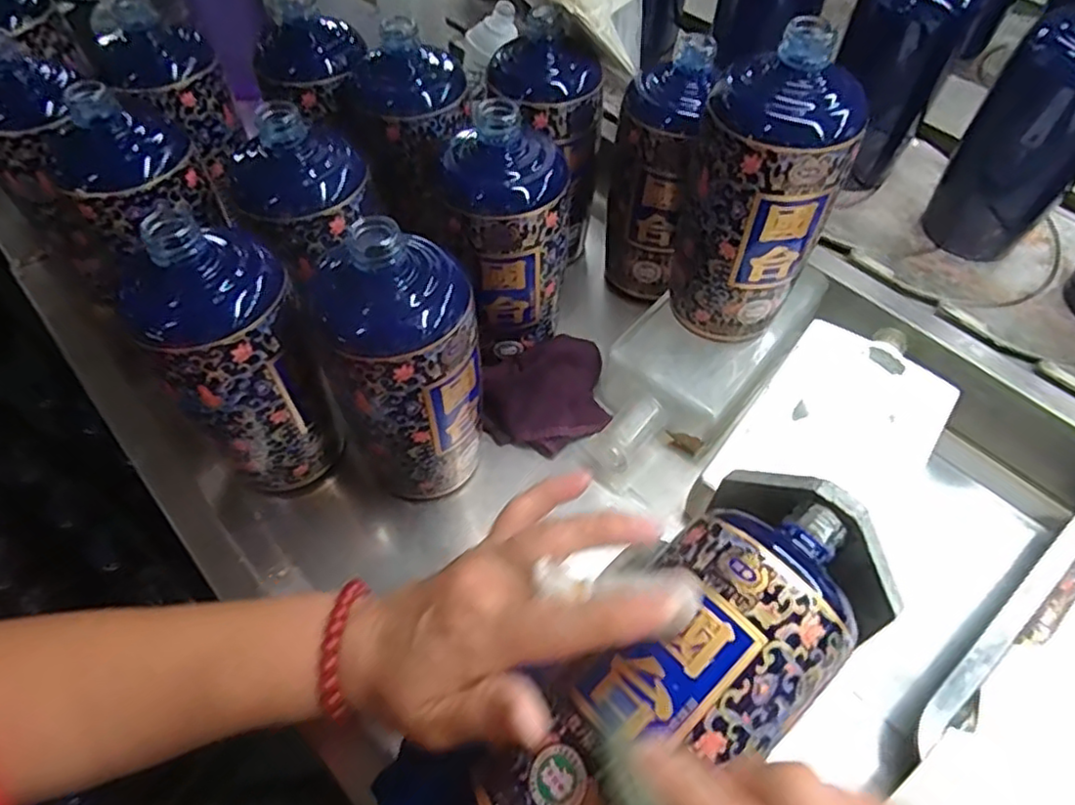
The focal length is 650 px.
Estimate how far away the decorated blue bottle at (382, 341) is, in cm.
36.5
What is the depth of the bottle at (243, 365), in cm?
37.0
